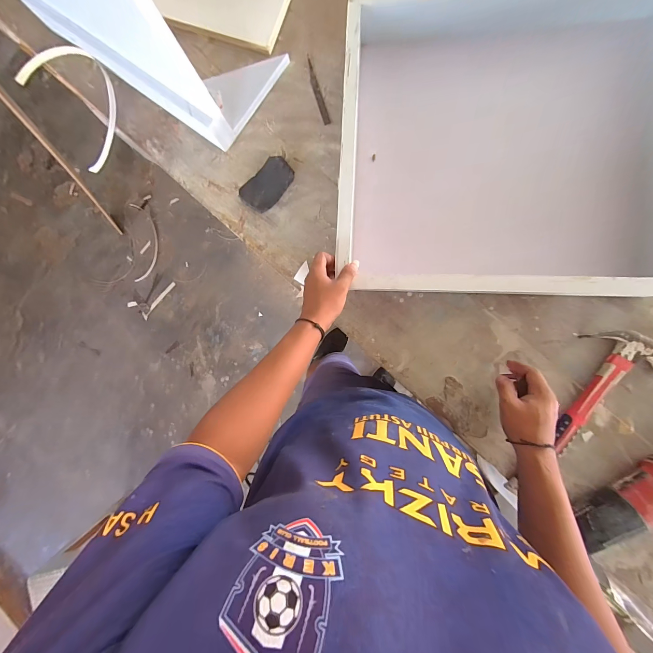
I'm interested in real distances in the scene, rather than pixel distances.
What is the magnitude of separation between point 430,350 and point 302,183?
1.299 feet

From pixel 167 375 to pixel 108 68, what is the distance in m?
1.189

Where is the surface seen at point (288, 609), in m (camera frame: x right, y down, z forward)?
(-0.020, 0.147, 0.152)

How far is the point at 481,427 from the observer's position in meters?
0.506

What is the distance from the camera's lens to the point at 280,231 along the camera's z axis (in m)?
0.565

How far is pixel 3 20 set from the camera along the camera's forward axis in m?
0.702

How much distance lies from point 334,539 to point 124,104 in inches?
34.80

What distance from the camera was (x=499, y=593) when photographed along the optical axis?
190 mm

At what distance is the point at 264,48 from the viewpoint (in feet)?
1.909

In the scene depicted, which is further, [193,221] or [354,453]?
[193,221]

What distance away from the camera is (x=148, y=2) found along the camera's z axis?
34.4 cm

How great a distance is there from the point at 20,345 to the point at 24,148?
114.1 cm

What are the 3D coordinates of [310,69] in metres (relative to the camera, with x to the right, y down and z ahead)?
(-0.031, -0.498, 0.568)

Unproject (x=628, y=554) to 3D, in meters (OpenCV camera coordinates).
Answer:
(0.489, 0.370, 0.474)

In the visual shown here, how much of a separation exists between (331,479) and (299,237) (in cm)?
43.3

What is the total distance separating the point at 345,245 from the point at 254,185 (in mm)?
231

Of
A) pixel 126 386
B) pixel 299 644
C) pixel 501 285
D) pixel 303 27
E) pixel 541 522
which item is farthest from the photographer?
pixel 126 386

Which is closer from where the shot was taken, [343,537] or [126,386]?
[343,537]

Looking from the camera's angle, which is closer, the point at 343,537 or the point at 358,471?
the point at 343,537

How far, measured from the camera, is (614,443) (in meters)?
0.481

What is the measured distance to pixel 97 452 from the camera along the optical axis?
140.7 cm

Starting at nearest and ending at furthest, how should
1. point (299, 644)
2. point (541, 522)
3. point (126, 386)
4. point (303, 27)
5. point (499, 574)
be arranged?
point (299, 644) → point (499, 574) → point (541, 522) → point (303, 27) → point (126, 386)

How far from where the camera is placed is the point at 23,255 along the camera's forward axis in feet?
5.235
